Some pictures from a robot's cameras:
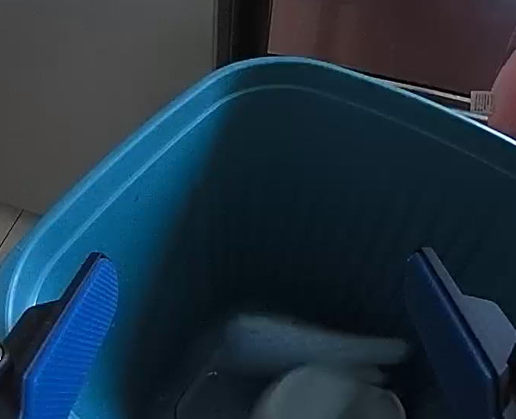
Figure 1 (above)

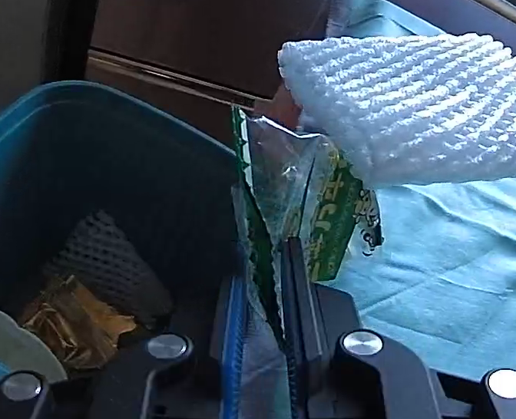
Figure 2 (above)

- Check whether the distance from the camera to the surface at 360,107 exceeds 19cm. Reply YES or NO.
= NO
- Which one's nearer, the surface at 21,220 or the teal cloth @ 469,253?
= teal cloth @ 469,253
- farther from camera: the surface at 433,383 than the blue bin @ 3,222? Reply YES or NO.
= NO
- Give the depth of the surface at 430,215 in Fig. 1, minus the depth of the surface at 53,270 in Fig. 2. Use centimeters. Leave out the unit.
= -16.6
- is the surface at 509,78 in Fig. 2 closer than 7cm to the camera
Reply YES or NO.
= NO
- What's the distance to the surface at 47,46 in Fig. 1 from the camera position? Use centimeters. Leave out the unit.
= 56.3
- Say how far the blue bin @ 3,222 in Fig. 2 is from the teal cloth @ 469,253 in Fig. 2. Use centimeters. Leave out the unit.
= 29.3
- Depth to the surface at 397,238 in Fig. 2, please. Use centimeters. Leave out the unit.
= 23.0
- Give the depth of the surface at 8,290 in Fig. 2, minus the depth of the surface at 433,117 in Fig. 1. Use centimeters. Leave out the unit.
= 15.1
